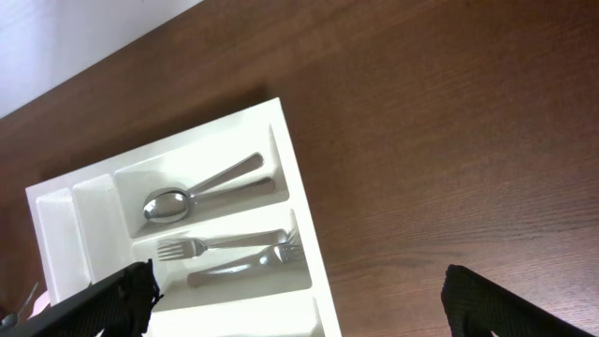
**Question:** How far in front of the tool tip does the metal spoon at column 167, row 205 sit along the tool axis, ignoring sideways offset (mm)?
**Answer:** 290 mm or so.

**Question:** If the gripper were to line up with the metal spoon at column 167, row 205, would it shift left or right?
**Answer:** Left, judging by the image.

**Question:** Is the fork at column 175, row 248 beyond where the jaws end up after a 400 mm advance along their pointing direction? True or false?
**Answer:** false

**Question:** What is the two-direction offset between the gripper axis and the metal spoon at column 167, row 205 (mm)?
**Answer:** Move the gripper 184 mm to the left and 153 mm down.

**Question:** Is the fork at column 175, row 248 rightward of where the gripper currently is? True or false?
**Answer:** false

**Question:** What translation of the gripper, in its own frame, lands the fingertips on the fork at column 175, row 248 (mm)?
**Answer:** Measured from the fingertips in the gripper frame, the fork at column 175, row 248 lies 176 mm to the left, 214 mm down and 273 mm forward.

